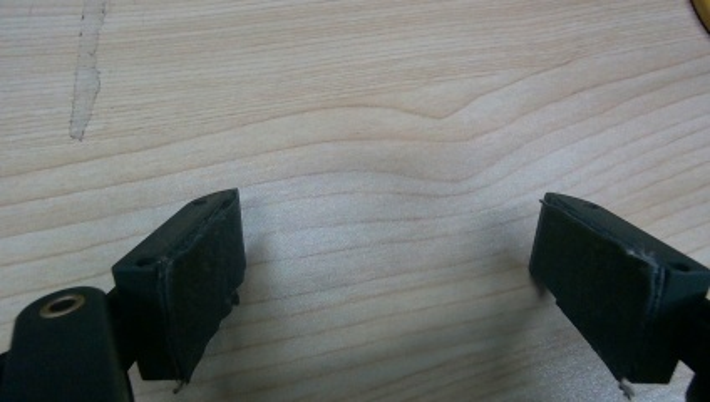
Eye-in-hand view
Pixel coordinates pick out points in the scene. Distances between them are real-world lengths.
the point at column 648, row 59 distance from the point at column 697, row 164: 49 millimetres
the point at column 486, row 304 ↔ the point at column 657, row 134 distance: 91 millimetres
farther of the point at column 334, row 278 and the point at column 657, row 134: the point at column 657, row 134
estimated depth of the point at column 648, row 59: 144 millimetres
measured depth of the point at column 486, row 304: 105 millimetres
